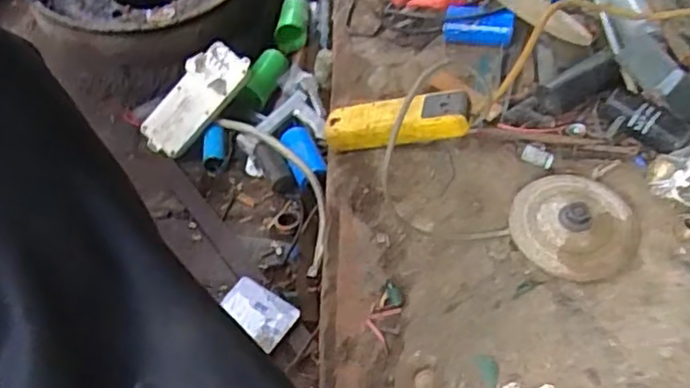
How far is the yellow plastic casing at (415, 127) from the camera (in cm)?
80.6
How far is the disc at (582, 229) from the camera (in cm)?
72.6
